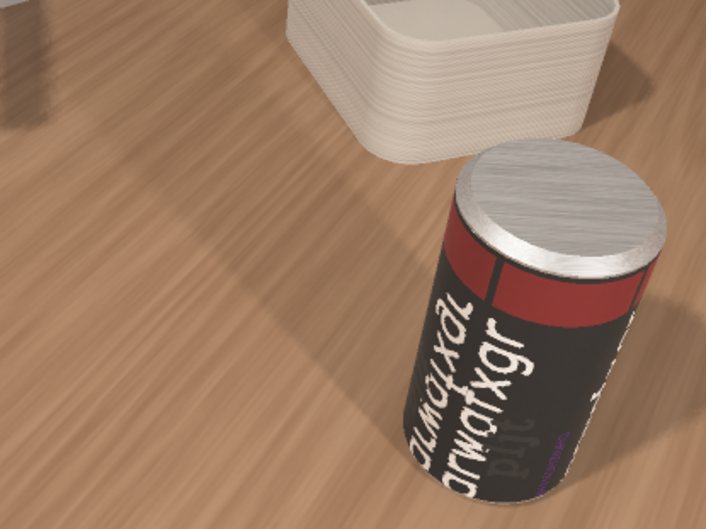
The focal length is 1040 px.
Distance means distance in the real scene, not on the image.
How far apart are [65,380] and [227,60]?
0.808 feet

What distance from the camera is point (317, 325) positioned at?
0.439 m

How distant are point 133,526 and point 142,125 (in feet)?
0.782

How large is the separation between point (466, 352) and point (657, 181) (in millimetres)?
249

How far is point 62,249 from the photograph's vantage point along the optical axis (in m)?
0.455

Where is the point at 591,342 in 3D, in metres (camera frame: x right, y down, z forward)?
(0.074, 0.024, 0.324)

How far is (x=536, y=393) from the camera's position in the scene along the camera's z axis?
337 mm

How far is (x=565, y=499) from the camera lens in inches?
15.32

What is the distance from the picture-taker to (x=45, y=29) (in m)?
0.586

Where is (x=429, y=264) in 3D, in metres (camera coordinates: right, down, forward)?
(0.035, 0.000, 0.476)

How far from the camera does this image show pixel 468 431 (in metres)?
0.358

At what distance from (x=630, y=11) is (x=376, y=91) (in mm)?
251

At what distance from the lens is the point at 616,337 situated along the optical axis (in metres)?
0.332

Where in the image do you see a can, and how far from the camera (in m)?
[528, 315], 0.315 m

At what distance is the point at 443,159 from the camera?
0.536 meters
